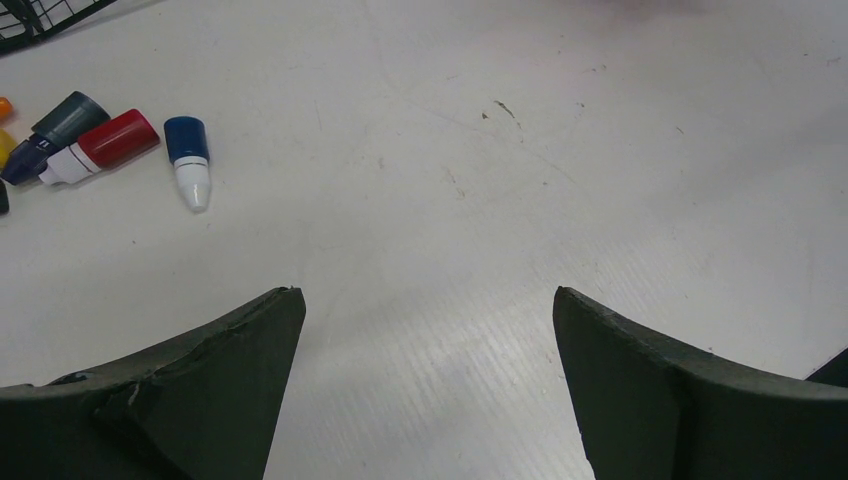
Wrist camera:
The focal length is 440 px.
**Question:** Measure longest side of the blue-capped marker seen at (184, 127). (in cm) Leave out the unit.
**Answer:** 5.3

